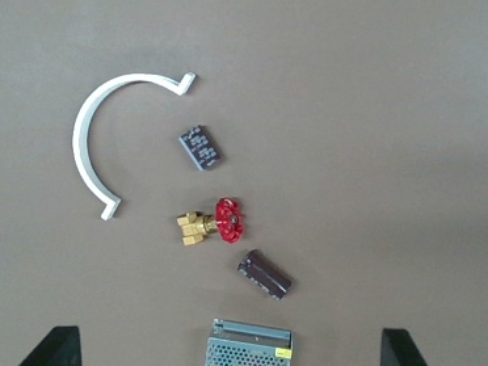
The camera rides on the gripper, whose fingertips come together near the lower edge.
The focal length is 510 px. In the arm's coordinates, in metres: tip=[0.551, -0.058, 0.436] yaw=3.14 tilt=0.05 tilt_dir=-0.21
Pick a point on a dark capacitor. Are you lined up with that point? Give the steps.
Dark capacitor: pixel (266, 273)
Spot straight below the gripper: (274, 187)
Error right in the image ≈ -0.011 m
Error up in the image ≈ -0.099 m
Image right, in the arm's axes = (cos(yaw), sin(yaw)) = (cos(3.14), sin(3.14)) = (-1.000, 0.002)
Image up, in the arm's axes = (-sin(yaw), cos(yaw)) = (-0.002, -1.000)
Move = error right · image right + error up · image up = -0.011 · (-1.000, 0.002) + (-0.099) · (-0.002, -1.000) = (0.011, 0.099) m
New position = tip + move = (0.551, -0.058) + (0.011, 0.099) = (0.562, 0.041) m
Distance to move = √(0.011² + 0.099²) = 0.100 m
Lined up (within 0.02 m)? 0.100 ≥ 0.02, so no
